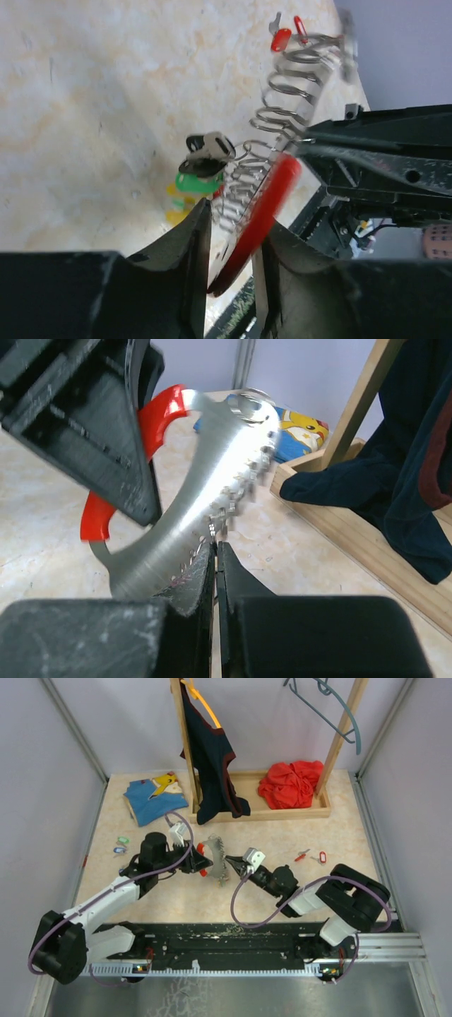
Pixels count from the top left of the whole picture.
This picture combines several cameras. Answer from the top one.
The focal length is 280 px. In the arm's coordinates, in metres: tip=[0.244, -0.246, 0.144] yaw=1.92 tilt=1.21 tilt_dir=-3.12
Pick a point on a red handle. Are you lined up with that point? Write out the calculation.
Red handle: pixel (257, 212)
Spot straight below the gripper: (137, 215)
Offset right in the image: about -0.027 m (measured in the arm's xy plane; from this camera angle, the point appears right of the landing spot)
Offset up in the image: about -0.008 m
Image right, in the arm's axes = (cos(yaw), sin(yaw)) = (cos(1.92), sin(1.92)) = (-0.342, 0.940)
Image up, in the arm's axes = (-sin(yaw), cos(yaw)) = (-0.940, -0.342)
Move = offset right * image right + offset up * image up = -0.027 * (-0.342, 0.940) + (-0.008) * (-0.940, -0.342) = (0.017, -0.023) m
Goal = tip + move = (0.244, -0.246) + (0.017, -0.023) = (0.261, -0.269) m
Length of the move = sqrt(0.017^2 + (-0.023)^2) = 0.029 m
Lined up (within 0.02 m)? 0.029 >= 0.02, so no
